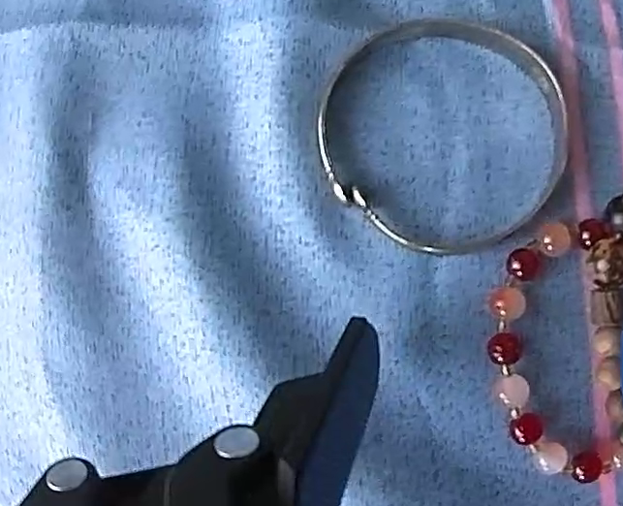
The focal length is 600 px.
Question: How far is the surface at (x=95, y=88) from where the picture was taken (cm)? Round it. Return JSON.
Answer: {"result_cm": 16}

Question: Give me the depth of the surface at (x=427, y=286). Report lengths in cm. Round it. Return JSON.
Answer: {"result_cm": 14}

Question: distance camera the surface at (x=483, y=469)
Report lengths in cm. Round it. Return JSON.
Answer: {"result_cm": 13}

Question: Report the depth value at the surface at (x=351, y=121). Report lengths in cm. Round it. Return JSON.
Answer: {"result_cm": 15}

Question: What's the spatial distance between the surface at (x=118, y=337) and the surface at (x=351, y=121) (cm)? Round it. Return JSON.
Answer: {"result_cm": 8}

